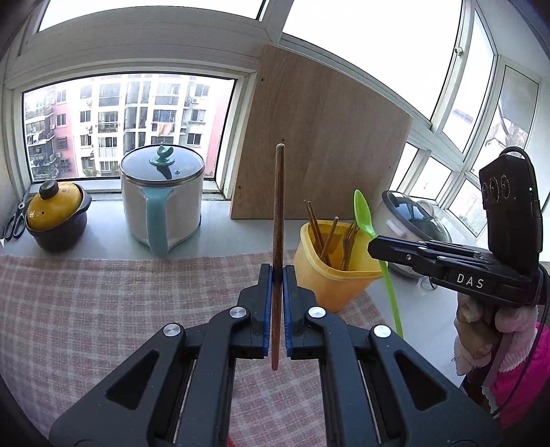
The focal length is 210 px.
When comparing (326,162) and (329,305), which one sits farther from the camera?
(326,162)

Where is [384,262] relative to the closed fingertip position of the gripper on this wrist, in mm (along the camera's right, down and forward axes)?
(99, 6, 40)

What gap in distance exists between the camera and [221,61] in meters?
0.334

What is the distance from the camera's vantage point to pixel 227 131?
484 millimetres

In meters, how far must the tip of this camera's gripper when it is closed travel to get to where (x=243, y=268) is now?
0.282

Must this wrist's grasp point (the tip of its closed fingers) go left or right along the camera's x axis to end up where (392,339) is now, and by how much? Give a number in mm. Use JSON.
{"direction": "right", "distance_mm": 43}

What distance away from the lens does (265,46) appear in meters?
0.326

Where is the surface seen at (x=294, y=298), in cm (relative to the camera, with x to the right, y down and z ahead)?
(0.8, 3.6, 8.8)

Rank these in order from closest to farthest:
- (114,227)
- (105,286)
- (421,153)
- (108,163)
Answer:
(105,286) < (114,227) < (108,163) < (421,153)

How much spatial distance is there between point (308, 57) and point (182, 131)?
0.353m

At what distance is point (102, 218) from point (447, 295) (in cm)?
103.0

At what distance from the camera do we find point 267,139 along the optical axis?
44.0 cm

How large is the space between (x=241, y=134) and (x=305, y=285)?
12.99 inches

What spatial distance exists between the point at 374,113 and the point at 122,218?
0.703 m

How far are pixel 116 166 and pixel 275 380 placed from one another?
59.9 cm

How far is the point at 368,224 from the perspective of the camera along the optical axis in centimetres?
18.3

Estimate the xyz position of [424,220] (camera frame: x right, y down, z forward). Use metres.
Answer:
(0.414, 0.008, 0.485)

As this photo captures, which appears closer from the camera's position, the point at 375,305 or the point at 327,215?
the point at 375,305

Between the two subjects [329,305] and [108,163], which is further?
[108,163]

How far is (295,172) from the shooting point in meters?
0.510

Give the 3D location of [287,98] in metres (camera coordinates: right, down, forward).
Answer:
(0.024, -0.255, 0.405)

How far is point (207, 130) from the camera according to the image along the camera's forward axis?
0.495 metres

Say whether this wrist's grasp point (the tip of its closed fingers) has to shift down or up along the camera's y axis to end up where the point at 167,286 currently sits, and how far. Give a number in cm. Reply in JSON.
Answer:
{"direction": "down", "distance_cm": 8.3}

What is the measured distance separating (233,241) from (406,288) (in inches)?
18.84

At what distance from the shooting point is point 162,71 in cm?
33.3

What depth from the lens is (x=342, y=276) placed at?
262 millimetres

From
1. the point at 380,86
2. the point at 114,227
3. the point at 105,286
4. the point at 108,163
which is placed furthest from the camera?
the point at 380,86
